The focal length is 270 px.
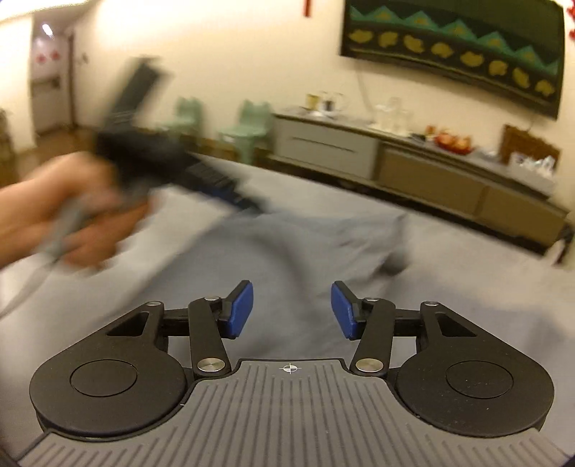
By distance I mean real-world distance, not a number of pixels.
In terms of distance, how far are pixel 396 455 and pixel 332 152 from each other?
1.497m

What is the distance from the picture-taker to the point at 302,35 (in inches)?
56.86

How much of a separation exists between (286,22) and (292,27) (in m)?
0.068

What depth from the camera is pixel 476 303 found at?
26.5 centimetres

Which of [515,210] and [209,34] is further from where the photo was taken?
[209,34]

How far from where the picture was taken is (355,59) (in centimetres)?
139.1

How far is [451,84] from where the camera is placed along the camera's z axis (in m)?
1.204

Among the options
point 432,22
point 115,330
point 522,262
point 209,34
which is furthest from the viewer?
point 209,34

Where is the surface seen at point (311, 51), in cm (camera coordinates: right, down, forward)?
(12.0, -121.2, 147.8)

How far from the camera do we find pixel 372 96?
146.3 centimetres

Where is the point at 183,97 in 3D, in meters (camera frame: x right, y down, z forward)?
(-0.996, -1.243, 2.076)

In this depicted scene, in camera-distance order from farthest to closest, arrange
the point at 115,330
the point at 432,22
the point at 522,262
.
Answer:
the point at 432,22
the point at 522,262
the point at 115,330

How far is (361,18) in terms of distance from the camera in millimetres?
1171

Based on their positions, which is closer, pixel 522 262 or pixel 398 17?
pixel 522 262

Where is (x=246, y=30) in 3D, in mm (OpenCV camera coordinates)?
(-347, -1528, 1566)

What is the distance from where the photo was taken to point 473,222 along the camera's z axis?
126.7cm

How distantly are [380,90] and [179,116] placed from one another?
5.525 ft

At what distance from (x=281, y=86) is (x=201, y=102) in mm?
788

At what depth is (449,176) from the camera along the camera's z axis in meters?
1.170

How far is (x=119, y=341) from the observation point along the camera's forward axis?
0.063m

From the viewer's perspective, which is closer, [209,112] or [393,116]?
[393,116]

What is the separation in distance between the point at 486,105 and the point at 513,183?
52.2cm

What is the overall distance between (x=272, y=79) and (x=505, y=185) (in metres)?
1.626
